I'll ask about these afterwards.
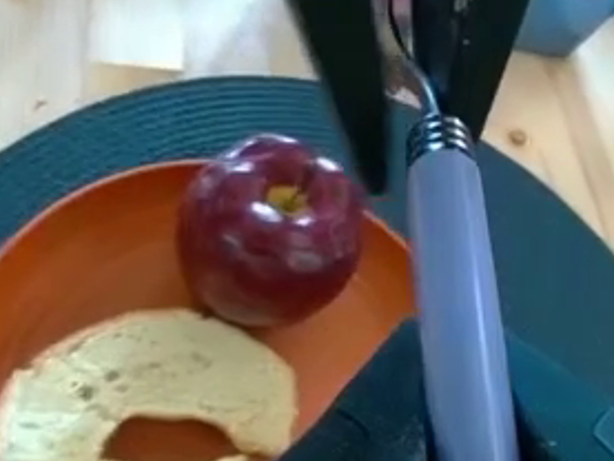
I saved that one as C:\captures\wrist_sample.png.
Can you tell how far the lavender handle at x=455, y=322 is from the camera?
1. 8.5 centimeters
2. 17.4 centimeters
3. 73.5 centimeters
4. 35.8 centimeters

1

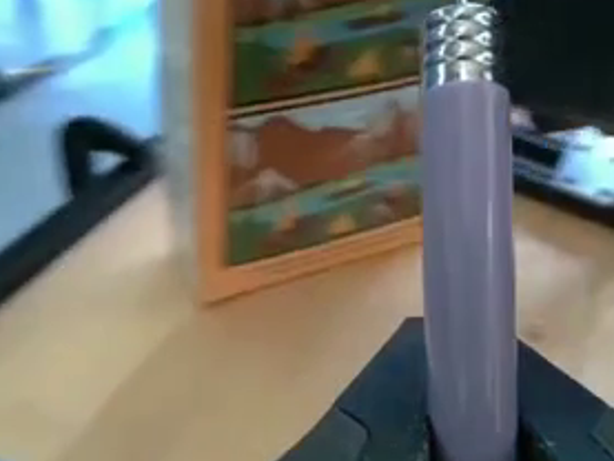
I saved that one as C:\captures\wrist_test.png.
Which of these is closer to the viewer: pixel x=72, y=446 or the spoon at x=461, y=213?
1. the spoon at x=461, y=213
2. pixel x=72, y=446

1

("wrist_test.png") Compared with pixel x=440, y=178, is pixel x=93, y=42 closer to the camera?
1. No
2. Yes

1

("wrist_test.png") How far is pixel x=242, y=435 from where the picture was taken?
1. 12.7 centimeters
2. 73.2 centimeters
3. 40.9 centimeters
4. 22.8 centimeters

3

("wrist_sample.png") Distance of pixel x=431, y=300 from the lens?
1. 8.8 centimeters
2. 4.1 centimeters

1

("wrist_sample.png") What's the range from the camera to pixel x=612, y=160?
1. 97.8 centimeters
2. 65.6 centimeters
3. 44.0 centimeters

3

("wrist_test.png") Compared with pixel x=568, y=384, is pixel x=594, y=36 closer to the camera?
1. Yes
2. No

2

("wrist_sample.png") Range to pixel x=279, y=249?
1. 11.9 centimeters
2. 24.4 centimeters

2

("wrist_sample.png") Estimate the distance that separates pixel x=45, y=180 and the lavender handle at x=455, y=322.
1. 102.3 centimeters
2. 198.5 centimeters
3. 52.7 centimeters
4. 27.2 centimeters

4

